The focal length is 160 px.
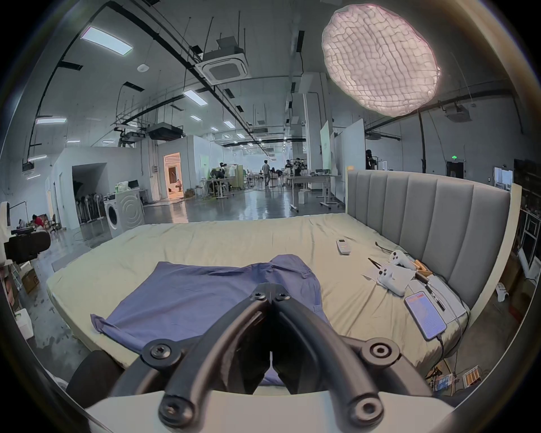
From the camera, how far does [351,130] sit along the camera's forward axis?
8.785 feet

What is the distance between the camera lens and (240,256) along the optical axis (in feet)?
2.244

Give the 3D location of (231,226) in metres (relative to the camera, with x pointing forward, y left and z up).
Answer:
(1.093, 0.271, -0.067)

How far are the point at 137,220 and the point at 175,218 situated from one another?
1.316 meters

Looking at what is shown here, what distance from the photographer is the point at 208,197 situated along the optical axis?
6.305 m

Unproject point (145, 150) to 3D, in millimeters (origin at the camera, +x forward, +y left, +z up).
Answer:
(5660, 5942, 3165)

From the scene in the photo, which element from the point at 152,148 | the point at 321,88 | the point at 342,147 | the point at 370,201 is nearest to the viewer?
the point at 370,201

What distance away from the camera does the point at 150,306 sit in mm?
351

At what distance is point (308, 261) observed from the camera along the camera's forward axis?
0.610 m

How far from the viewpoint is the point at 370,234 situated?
76.4 centimetres

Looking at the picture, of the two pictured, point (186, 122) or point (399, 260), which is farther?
point (186, 122)

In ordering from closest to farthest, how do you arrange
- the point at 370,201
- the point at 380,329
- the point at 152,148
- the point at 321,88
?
the point at 380,329 < the point at 370,201 < the point at 321,88 < the point at 152,148

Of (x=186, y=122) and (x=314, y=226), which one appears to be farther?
(x=186, y=122)

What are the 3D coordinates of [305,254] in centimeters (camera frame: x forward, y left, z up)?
(66.9, -15.2, -16.2)

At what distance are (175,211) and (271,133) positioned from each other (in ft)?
18.899

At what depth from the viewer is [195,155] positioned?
6396 millimetres

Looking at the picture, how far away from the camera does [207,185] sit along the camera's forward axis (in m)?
6.575

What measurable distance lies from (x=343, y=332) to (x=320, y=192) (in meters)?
5.859

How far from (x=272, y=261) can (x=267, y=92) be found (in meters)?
8.257

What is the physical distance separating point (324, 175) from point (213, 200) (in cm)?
410.6

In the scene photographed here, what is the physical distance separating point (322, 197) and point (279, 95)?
562.4cm

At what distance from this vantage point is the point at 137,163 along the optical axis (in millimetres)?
5696

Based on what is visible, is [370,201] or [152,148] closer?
[370,201]
